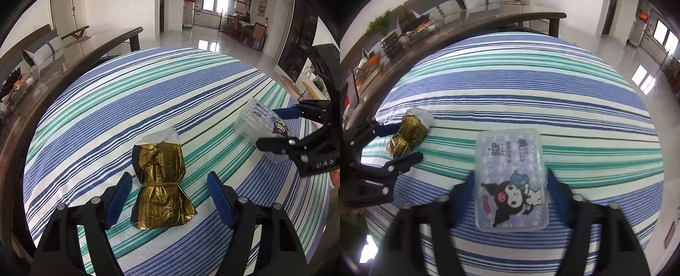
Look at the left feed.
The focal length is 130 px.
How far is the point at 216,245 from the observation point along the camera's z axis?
3.49 inches

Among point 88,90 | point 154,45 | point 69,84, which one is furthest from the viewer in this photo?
point 154,45

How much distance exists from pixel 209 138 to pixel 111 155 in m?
0.118

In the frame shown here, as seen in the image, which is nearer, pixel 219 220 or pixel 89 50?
pixel 219 220

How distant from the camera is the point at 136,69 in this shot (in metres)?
0.250

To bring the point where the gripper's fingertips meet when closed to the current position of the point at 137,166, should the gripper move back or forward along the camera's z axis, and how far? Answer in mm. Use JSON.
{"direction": "back", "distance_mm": 25}

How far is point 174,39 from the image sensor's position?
1.966m

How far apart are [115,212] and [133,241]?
49 mm

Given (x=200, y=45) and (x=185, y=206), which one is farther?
(x=200, y=45)

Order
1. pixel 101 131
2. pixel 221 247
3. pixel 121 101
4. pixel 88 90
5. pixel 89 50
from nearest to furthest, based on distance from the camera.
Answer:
pixel 221 247
pixel 101 131
pixel 121 101
pixel 88 90
pixel 89 50

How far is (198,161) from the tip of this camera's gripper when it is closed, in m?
0.035

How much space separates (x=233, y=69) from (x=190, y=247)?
0.377m

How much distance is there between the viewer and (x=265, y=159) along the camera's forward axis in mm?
138

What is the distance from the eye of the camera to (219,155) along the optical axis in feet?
0.465

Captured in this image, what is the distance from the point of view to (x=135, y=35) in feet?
1.806

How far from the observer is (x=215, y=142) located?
152 millimetres

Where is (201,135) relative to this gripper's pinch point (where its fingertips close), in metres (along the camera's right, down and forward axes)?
(0.039, -0.043, 0.026)

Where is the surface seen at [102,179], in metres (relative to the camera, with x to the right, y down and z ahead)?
(-0.072, 0.041, 0.123)

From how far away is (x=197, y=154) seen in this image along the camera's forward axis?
14.3cm

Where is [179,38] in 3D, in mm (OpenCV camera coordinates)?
(197, -2090, 2021)

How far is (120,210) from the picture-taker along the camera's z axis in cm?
8.0

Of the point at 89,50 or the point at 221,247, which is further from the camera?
the point at 89,50

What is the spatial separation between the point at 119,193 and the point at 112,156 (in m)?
0.066

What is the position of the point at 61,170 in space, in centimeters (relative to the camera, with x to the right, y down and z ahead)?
(-14.3, 3.7, 12.3)

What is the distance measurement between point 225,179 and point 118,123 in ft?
0.488

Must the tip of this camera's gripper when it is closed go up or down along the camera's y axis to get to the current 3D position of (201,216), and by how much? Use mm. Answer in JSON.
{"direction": "down", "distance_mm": 35}

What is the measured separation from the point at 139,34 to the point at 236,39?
9.867 ft
